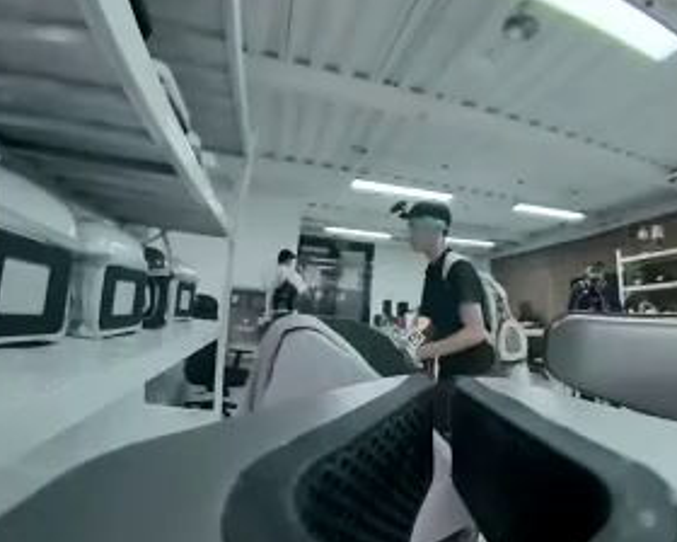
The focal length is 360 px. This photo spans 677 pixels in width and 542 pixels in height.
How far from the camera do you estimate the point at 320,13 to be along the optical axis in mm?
1978

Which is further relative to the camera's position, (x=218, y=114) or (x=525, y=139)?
(x=525, y=139)

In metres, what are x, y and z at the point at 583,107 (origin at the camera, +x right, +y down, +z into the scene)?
(2.056, -1.361, 2.421)

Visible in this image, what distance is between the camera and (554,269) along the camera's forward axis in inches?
183.16

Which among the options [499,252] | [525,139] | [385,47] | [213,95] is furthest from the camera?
[499,252]

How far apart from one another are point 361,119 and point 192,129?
2.033m

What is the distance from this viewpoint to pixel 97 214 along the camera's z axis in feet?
5.068

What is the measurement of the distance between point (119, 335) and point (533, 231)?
4992mm

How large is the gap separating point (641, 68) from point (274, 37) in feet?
8.867

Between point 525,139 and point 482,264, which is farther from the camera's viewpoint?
point 482,264

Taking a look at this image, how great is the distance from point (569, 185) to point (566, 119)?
1615 mm

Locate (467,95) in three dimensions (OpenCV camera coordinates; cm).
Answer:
(102.5, -143.9, 262.9)

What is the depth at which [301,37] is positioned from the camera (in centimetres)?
224.7

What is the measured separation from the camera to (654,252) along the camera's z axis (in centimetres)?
352.3

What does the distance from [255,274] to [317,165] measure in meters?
1.852

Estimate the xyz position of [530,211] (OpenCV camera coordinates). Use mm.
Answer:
(2429, -708, 4170)

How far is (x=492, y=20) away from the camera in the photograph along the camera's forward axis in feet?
5.706

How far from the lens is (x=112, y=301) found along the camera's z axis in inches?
32.48

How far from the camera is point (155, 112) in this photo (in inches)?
21.12

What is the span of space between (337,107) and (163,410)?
8.635 feet

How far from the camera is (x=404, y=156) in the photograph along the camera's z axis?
12.838 feet

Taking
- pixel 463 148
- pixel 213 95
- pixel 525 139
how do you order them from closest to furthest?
pixel 213 95
pixel 525 139
pixel 463 148

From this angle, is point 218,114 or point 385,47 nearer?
point 218,114
